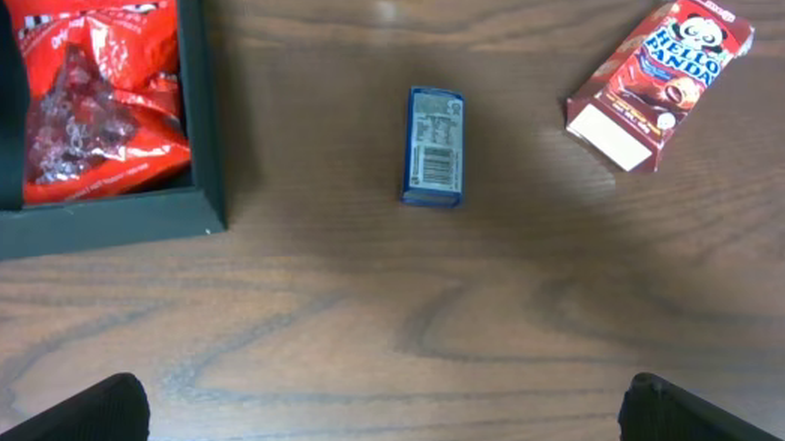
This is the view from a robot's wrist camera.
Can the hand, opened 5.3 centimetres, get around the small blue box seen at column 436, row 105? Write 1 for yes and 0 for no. 1
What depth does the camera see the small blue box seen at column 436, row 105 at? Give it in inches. 12.9 inches.
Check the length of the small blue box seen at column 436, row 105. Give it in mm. 79 millimetres.
